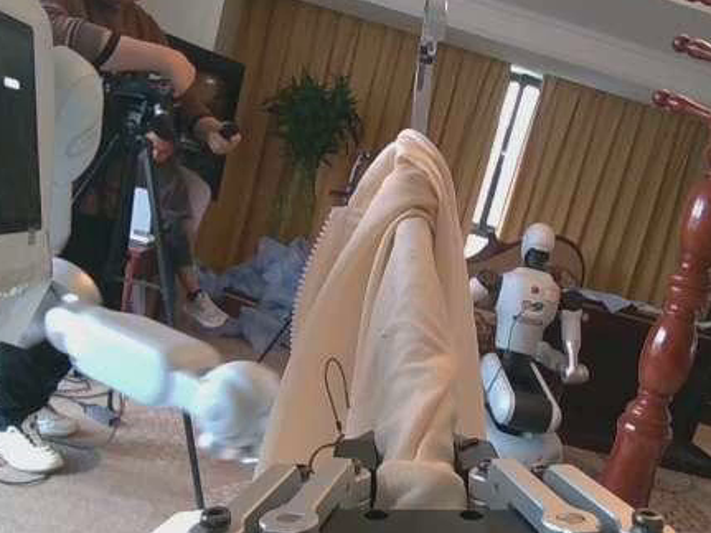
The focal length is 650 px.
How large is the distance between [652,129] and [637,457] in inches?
187.48

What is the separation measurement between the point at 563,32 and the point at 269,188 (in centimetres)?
241.3

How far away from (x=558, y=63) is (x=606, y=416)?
8.409 feet

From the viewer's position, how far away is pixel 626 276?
17.404 ft

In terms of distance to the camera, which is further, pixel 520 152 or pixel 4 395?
pixel 520 152

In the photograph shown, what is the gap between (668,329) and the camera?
104.5cm

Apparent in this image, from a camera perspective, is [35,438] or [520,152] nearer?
[35,438]

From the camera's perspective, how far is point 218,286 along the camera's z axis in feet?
14.202

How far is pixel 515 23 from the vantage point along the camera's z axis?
445.8 cm

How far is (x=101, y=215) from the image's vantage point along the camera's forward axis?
6.045ft

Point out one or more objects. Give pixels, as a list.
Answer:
- hook [429, 61]
- cream cloth [385, 284]

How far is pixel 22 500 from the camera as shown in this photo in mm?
1785

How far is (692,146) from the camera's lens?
5.151 metres

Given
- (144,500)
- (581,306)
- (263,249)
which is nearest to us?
(144,500)

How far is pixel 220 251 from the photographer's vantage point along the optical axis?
16.940 ft

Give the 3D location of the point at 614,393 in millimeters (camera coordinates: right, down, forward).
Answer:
(1410, 692, 3420)

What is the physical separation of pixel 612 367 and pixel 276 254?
7.312ft

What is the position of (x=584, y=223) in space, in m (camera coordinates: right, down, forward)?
(1.887, -0.350, 5.263)
